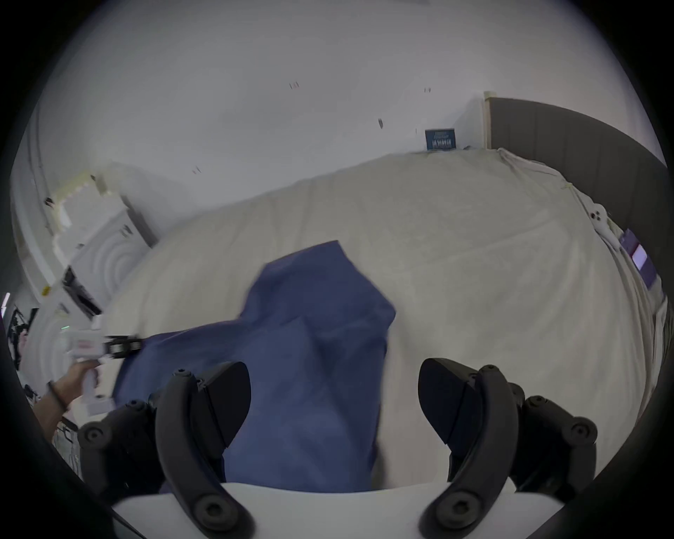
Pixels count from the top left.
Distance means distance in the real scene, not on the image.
- distance the point at (223,270) and the point at (245,325)
- About 23.5 cm
- How far is the point at (239,283) from where the picture was taken?
- About 36.8 cm
- how far away is the point at (245,325) from the camera in this shot
- About 25.2 cm
- farther from camera: the point at (293,125) or the point at (223,270)?
- The point at (293,125)
- The point at (239,254) to the point at (458,184), how far?
- About 61.6 cm
- For this image, determine the depth of the point at (450,336).
- About 20.2 cm
- Looking at this photo, what's the depth of the point at (239,254)?
- About 45.6 cm
